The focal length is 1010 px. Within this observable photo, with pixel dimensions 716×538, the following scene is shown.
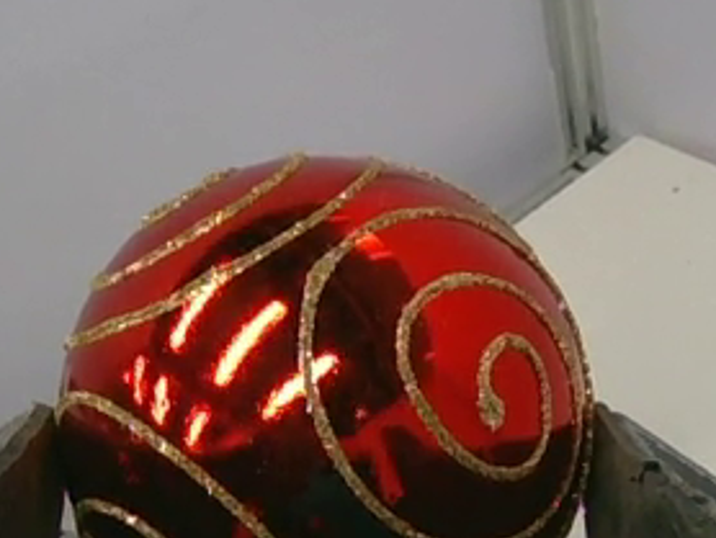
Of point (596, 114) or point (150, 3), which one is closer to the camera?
point (150, 3)

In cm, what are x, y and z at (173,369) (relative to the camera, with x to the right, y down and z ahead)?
(-2.2, 1.2, 12.0)

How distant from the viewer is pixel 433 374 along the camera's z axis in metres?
0.120

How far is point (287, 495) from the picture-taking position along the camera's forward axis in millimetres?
116

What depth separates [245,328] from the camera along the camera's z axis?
0.392 feet

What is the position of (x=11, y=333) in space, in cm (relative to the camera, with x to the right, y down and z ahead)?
(-23.5, 4.4, 68.3)

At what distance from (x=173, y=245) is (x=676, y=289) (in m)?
0.665

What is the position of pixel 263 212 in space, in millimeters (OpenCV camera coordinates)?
(-12, -7, 130)

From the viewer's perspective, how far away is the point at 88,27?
63.0 cm

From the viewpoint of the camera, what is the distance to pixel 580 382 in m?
0.136

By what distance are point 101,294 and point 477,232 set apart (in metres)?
0.051

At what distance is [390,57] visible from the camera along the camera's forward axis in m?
0.782

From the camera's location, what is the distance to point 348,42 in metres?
0.752

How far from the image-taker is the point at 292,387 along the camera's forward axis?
0.383 feet

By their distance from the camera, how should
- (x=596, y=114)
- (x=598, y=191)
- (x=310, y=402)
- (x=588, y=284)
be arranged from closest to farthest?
(x=310, y=402) < (x=588, y=284) < (x=598, y=191) < (x=596, y=114)

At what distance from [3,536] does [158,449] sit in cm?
2.0

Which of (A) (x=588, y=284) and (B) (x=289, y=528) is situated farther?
(A) (x=588, y=284)

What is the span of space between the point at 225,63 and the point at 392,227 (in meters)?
0.594

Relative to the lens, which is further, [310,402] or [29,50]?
[29,50]

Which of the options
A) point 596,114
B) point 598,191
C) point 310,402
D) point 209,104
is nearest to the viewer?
point 310,402

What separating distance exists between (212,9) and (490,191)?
0.337 meters

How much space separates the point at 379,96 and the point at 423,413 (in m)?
0.690

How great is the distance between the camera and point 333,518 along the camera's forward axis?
0.117m
